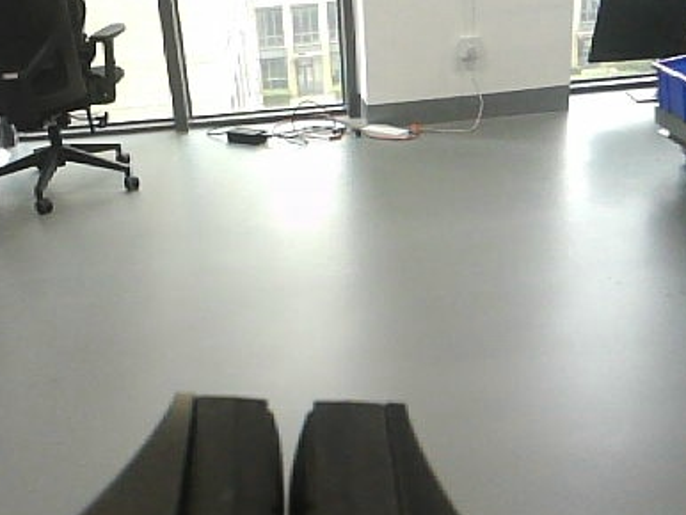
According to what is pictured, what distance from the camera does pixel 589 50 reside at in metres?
4.05

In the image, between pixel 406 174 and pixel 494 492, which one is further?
pixel 406 174

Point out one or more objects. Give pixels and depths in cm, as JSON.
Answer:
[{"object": "black office chair", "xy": [27, 48], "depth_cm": 316.8}]

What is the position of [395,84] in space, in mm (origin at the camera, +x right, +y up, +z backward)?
(228, 763, -3909)

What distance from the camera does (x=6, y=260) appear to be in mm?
2760

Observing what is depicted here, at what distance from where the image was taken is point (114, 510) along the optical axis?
8.9cm

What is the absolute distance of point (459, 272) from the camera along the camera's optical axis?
2508 millimetres

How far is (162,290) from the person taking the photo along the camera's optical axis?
2486 mm

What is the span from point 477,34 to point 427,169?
0.83m

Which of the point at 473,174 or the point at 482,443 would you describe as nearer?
the point at 482,443

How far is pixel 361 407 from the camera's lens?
11.2 centimetres

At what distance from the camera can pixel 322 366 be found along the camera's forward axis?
2.06 metres

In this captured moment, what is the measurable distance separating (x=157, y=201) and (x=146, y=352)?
115.9 cm

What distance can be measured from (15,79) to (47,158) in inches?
14.39

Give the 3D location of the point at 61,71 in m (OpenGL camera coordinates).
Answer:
(-1.038, 0.687, -3.180)

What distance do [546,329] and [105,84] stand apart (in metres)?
2.01

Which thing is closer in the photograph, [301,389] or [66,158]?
[301,389]

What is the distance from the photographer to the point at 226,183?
335.6 centimetres
